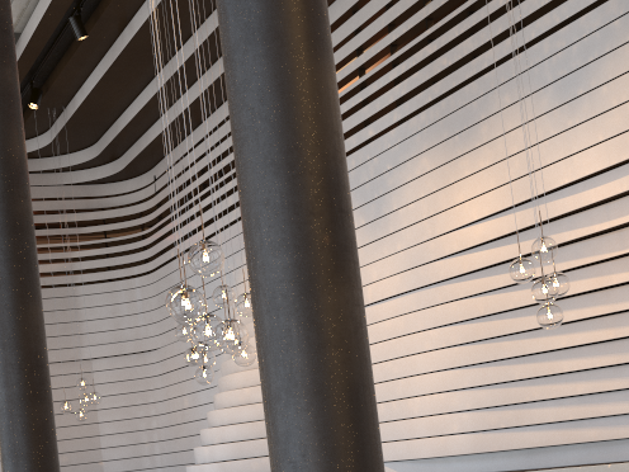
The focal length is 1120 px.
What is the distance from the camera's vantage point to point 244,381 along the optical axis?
11521 mm

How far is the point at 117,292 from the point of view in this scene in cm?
1585

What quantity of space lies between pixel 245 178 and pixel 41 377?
4290 mm

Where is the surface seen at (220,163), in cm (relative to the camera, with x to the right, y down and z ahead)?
(-111, -85, 1353)

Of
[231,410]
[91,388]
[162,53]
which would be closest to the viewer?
[231,410]

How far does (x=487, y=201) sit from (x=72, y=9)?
559 centimetres

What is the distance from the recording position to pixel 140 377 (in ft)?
51.2

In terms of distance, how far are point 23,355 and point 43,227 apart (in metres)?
13.4

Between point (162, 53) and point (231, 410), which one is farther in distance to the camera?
point (162, 53)

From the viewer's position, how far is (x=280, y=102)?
3693 mm

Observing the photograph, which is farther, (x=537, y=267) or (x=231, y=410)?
(x=231, y=410)

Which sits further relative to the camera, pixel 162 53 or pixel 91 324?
pixel 91 324

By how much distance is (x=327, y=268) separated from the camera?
3607 millimetres

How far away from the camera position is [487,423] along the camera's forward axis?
8.86 m

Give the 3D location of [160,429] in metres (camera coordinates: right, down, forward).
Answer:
(-2.13, 2.67, 15.36)

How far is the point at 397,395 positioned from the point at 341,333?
20.7ft

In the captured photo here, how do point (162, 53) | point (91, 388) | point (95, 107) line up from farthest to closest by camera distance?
point (91, 388) → point (95, 107) → point (162, 53)

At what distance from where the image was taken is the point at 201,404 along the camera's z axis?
14035 millimetres

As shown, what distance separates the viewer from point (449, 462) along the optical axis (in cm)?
934

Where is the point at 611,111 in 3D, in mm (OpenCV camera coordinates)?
(1931, -805, 7311)

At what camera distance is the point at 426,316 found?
30.8ft

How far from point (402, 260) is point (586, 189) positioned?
93.4 inches

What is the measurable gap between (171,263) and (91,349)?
194cm
